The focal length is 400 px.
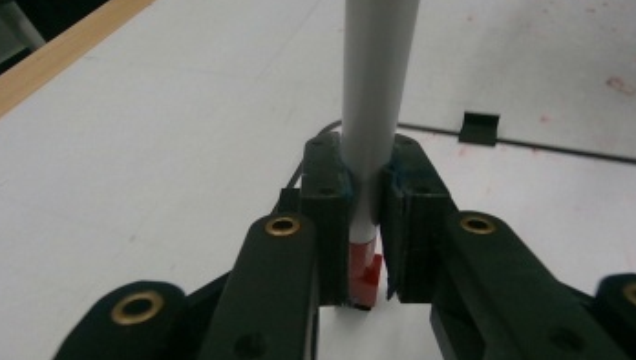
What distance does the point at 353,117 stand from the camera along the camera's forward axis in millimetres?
85

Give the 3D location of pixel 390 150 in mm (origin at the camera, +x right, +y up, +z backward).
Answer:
(17, 7, -93)

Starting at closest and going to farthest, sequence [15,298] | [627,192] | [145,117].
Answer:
1. [627,192]
2. [15,298]
3. [145,117]

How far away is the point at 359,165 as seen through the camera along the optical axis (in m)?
0.092

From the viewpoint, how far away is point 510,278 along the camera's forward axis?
6.0 cm

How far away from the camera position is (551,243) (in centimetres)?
13.9

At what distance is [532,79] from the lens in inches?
8.06

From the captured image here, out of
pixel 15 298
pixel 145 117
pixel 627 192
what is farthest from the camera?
pixel 145 117

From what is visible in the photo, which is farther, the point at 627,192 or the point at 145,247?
the point at 145,247

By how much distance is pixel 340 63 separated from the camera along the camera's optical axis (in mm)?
245

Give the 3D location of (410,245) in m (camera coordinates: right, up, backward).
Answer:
(0.020, -0.014, -0.083)

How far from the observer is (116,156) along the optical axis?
0.721ft

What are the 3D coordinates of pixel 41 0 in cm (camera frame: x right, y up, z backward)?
(-92.5, 59.9, -139.2)

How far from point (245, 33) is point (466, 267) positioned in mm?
266

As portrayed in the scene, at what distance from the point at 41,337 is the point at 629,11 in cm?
34.4

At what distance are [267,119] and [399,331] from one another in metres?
0.135

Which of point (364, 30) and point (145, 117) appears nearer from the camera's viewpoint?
point (364, 30)

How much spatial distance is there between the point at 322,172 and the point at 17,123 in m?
0.255

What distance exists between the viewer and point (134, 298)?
0.214ft

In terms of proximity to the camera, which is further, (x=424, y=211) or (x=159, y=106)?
(x=159, y=106)

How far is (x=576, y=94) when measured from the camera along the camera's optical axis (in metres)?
0.192

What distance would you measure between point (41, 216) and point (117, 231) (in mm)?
46
